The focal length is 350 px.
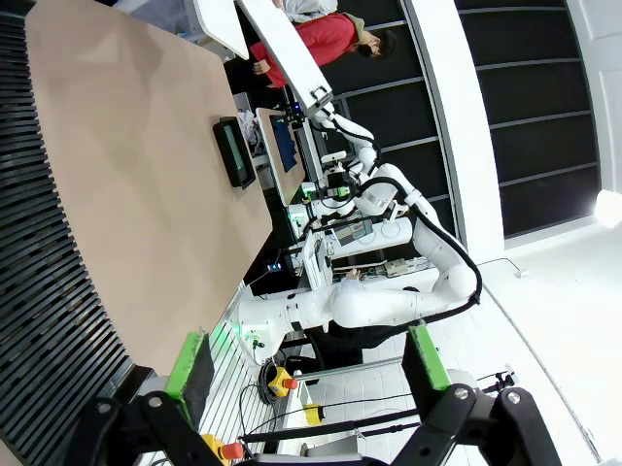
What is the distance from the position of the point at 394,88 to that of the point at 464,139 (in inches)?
46.50

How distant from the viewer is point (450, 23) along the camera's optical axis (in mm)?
3770

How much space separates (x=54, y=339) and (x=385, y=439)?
3025mm

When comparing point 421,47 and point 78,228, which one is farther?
point 421,47

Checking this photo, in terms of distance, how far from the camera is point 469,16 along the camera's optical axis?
3.780 metres

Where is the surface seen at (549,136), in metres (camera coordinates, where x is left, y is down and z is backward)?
(-3.626, -1.546, -4.328)

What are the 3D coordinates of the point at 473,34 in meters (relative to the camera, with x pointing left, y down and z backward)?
(-2.230, -2.789, -3.888)

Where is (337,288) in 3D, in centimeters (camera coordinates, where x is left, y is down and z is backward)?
(-7.8, 14.7, -101.2)

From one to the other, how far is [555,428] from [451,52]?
4.427 meters

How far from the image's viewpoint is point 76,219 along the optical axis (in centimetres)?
32.9

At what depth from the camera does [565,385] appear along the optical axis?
2403 millimetres

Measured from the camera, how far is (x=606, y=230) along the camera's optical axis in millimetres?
4208

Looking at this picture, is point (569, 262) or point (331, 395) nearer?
point (331, 395)

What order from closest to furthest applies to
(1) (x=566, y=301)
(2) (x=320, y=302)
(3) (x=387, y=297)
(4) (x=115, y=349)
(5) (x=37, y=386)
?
(5) (x=37, y=386) → (4) (x=115, y=349) → (3) (x=387, y=297) → (2) (x=320, y=302) → (1) (x=566, y=301)

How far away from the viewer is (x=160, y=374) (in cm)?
41.3

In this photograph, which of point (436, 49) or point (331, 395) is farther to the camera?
point (436, 49)

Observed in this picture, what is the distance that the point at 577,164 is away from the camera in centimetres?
441.6

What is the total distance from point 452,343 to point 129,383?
3904 mm

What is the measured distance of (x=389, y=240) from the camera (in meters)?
4.286

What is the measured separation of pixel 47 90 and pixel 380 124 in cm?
473.4

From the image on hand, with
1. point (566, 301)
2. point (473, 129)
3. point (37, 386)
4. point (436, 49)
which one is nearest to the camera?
point (37, 386)

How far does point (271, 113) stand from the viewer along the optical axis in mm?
2169

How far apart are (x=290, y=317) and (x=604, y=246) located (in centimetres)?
527.0
